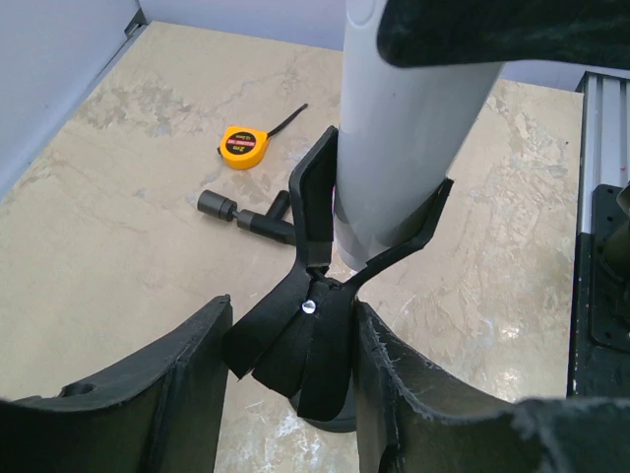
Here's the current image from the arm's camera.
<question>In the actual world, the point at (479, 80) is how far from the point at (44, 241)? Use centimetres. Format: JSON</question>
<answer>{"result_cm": 57.2}</answer>
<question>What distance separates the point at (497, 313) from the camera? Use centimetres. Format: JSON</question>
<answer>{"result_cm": 43.7}</answer>
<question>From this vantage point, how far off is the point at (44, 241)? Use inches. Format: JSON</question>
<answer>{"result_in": 20.3}</answer>
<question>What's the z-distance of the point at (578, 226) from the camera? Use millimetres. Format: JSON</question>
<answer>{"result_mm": 487}</answer>
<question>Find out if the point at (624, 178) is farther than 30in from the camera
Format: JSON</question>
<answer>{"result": false}</answer>
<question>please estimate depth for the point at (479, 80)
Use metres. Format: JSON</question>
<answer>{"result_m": 0.073}</answer>
